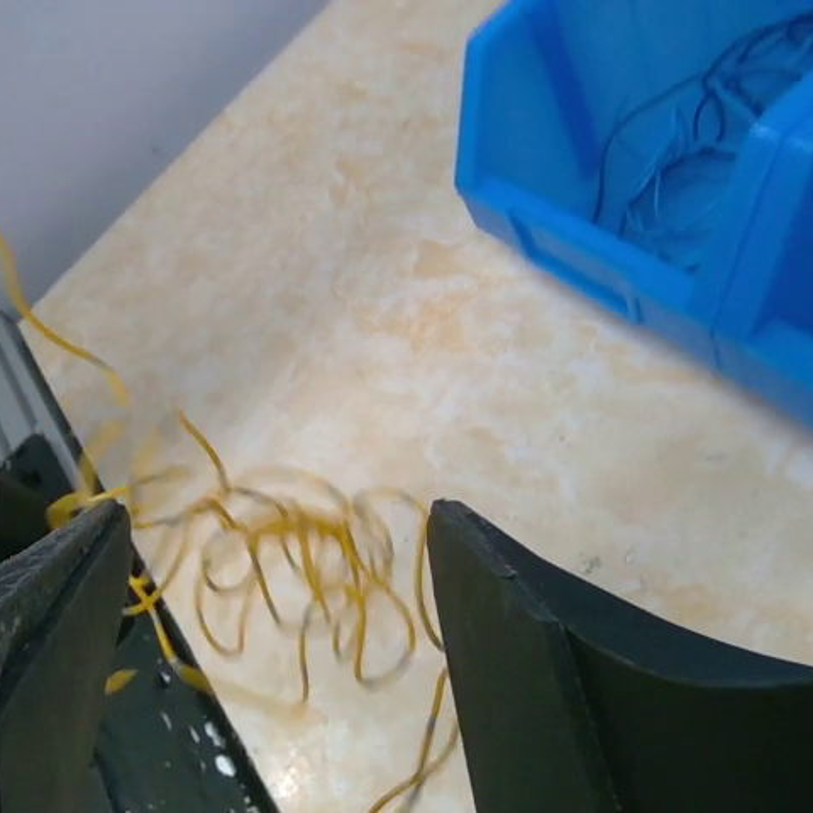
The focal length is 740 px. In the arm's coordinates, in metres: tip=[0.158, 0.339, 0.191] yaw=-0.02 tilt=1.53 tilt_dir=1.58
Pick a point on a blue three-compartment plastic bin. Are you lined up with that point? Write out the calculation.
Blue three-compartment plastic bin: pixel (801, 227)
Where the gripper would land, going straight down: (533, 720)
Gap right in the image: about 0.131 m
Gap up in the image: about 0.106 m
Image right, in the arm's axes = (cos(yaw), sin(yaw)) = (cos(-0.02), sin(-0.02)) = (1.000, -0.020)
Image up, in the arm's axes = (-sin(yaw), cos(yaw)) = (0.020, 1.000)
Move = gap right * image right + gap up * image up = 0.131 * (1.000, -0.020) + 0.106 * (0.020, 1.000) = (0.133, 0.103) m
Target = tip + move = (0.158, 0.339) + (0.133, 0.103) = (0.291, 0.442) m
Distance to move = sqrt(0.133^2 + 0.103^2) = 0.168 m
Lined up (within 0.02 m)? 0.168 >= 0.02, so no
